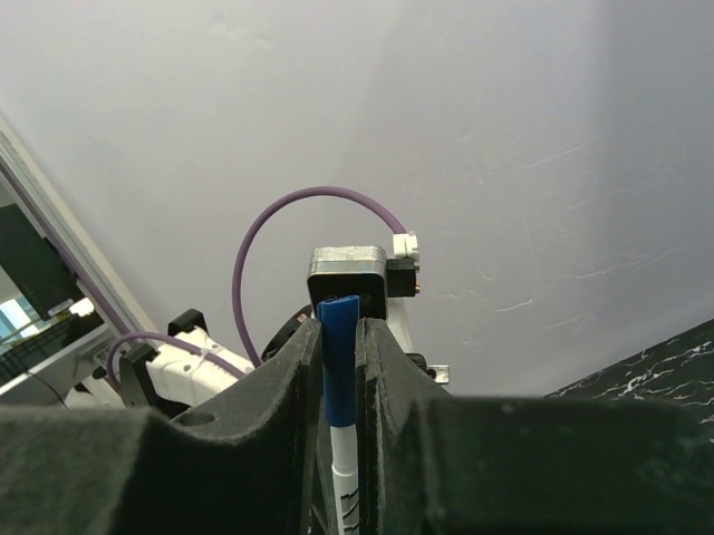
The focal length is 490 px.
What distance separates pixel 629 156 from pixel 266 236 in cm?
54.7

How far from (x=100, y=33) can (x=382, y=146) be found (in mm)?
431

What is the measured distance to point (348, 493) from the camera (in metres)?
0.16

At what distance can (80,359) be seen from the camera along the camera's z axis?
931 mm

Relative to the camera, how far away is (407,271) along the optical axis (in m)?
0.27

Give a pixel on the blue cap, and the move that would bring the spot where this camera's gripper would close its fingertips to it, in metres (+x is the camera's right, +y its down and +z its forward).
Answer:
(339, 379), offset (0.000, 0.016, -0.001)

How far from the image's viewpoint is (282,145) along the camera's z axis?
2.345 feet

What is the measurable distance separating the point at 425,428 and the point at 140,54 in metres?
0.80

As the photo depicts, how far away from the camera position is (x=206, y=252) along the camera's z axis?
2.521ft

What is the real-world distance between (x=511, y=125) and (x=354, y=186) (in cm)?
24.1

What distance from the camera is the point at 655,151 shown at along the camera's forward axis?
675 millimetres

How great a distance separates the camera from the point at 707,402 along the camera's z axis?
0.57m

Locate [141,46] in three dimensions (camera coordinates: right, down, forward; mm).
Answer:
(-308, -316, 694)

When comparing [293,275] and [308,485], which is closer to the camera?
[308,485]

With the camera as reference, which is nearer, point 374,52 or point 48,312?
point 374,52

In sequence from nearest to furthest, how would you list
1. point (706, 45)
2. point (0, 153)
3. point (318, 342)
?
point (318, 342)
point (706, 45)
point (0, 153)

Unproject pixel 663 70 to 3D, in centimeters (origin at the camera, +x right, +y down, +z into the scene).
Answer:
(41.8, -26.9, 64.7)

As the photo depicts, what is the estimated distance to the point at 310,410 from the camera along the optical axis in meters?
0.10
